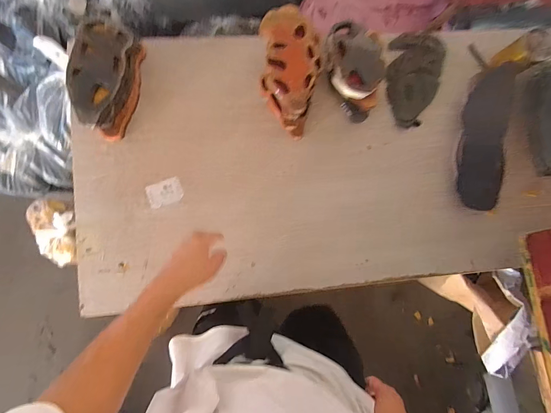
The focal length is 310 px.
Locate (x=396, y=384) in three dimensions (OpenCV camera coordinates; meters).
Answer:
(0.592, 0.871, 1.495)

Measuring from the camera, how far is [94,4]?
118.3 cm

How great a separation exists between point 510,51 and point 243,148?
654mm

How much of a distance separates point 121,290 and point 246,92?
1.649 ft

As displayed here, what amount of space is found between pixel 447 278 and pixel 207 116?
115.2 centimetres

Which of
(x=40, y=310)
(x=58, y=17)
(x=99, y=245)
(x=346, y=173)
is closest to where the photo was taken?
(x=99, y=245)

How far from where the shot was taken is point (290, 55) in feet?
1.92

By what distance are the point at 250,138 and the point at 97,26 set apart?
359 mm

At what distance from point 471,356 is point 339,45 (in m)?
1.54

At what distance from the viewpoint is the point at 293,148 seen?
2.295ft

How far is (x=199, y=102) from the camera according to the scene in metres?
0.69

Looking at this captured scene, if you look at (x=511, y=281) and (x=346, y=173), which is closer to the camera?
(x=346, y=173)

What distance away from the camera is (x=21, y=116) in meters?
0.95

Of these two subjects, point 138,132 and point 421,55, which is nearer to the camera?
point 138,132

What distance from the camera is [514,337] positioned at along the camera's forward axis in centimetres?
96.5

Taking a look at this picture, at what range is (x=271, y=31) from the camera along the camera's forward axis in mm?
628

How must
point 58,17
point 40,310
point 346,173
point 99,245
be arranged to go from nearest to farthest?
point 99,245 → point 346,173 → point 58,17 → point 40,310

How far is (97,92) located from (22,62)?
1013 millimetres

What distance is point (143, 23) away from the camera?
122.5 cm

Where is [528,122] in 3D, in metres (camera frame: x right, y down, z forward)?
(0.632, -0.211, 0.763)

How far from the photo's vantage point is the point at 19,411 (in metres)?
0.28

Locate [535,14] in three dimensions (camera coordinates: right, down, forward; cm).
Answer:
(108.3, -80.1, 127.2)

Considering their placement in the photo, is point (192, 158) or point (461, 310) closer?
point (192, 158)
